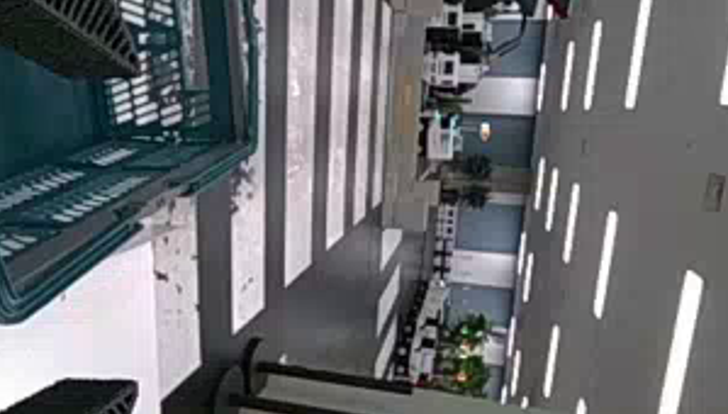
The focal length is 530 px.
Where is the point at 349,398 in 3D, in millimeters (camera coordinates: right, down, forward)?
(-89, 1121, 3044)

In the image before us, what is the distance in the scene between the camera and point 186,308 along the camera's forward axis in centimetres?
213.2

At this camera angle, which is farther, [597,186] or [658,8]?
[597,186]

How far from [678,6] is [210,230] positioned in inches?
183.00

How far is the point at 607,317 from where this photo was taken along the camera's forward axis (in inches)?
232.54

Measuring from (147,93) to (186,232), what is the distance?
5.618 feet

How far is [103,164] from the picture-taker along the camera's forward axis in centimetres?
43.7

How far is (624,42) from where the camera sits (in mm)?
6482

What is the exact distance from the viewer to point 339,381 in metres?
2.81

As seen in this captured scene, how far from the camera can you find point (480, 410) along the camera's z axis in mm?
2962

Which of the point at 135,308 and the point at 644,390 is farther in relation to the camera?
the point at 644,390

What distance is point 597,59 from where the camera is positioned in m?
7.89

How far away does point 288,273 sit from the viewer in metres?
3.35

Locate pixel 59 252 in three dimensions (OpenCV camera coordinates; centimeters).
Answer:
(-16.0, 2.4, 26.7)

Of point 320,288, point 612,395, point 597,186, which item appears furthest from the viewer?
point 597,186

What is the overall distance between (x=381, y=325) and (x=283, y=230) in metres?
4.62

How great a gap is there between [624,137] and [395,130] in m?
2.63

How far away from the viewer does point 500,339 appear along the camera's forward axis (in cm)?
1363.7

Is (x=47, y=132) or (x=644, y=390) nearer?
(x=47, y=132)

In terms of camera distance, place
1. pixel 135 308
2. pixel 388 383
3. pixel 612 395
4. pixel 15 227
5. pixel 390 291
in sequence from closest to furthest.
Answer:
pixel 15 227
pixel 135 308
pixel 388 383
pixel 612 395
pixel 390 291

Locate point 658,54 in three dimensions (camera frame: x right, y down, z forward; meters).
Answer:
(2.786, -1.442, 5.198)

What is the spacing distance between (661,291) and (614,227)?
1704mm

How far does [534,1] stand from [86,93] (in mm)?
6405
